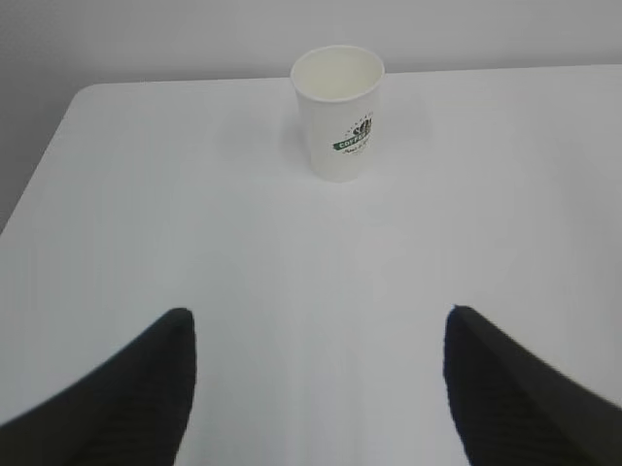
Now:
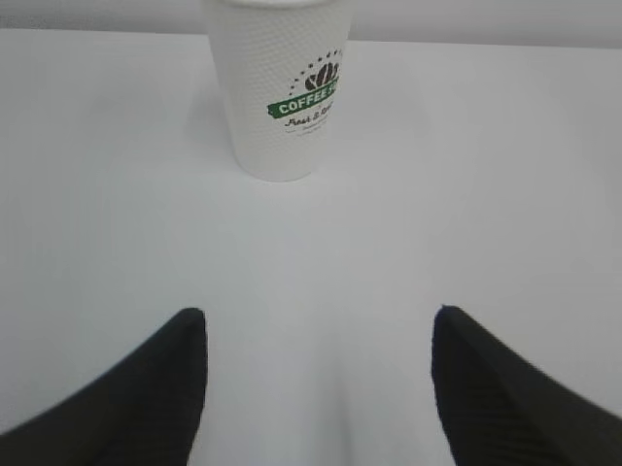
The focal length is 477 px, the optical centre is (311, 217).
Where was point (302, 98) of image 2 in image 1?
[352, 139]
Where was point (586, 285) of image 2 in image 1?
[515, 238]
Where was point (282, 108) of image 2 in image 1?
[341, 145]
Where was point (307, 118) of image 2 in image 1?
[355, 148]
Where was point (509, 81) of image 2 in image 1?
[494, 99]
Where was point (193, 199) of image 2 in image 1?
[291, 195]
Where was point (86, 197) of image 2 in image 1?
[233, 196]
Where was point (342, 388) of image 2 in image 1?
[376, 291]
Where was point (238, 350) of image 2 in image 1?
[323, 274]
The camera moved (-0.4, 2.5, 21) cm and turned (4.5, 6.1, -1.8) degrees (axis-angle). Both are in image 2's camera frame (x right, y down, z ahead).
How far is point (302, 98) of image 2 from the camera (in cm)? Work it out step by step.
Same point in image 1: (352, 139)
Lens distortion: small
Without the rotation = (352, 139) rotated by (-4.5, -6.1, 1.8) degrees = (303, 178)
Disparity in y = 178 - 98 = 80 px
Pixels from centre = 178 - 217 = -39 px
Depth = (focal length × move down - pixels from centre × move ahead) / disparity = (477 × 2.5 - (-39) × 21) / 80 = (1192.5 - (-819)) / 80 = 2011.5 / 80 = 25.1 cm
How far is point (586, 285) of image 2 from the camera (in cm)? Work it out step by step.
Same point in image 1: (515, 238)
Lens distortion: small
Without the rotation = (515, 238) rotated by (-4.5, -6.1, 1.8) degrees = (457, 280)
Disparity in x = 457 - 586 = -129 px
Pixels from centre = 457 - 311 = 146 px
Depth = (focal length × move right - pixels from centre × move ahead) / disparity = (477 × (-0.4) - 146 × 21) / (-129) = (-190.8 - 3066) / (-129) = -3256.8 / (-129) = 25.2 cm
